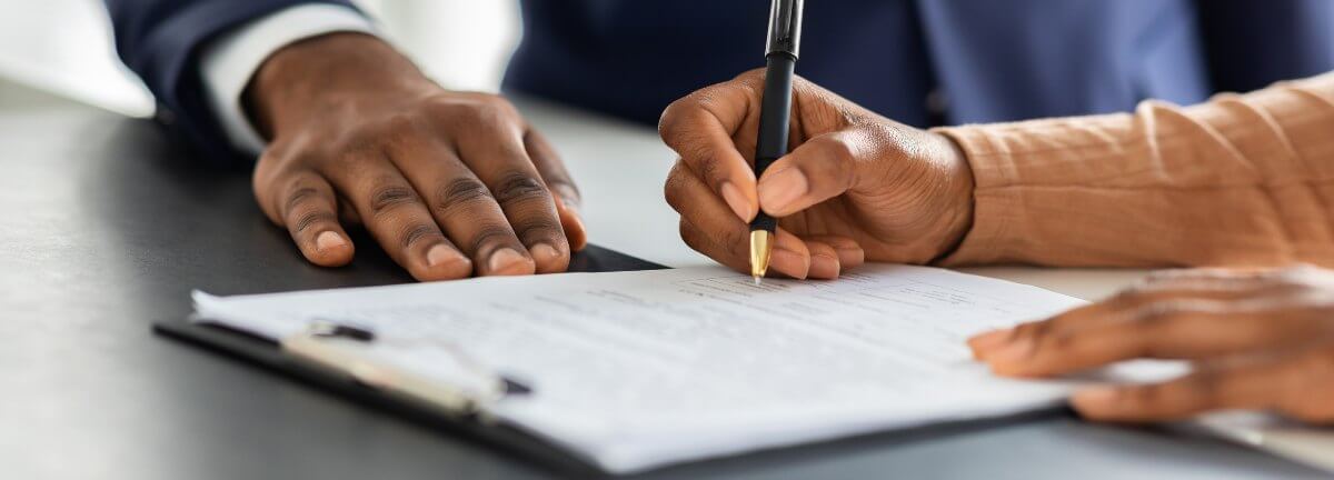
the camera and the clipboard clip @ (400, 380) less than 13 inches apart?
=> nope
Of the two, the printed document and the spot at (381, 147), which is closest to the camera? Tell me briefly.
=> The printed document is closer.
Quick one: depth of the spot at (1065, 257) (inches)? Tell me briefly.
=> About 37.4 inches.
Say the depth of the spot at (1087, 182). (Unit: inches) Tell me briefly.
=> Roughly 38.2 inches from the viewpoint.
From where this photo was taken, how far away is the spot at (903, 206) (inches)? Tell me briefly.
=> I'd say 35.1 inches.
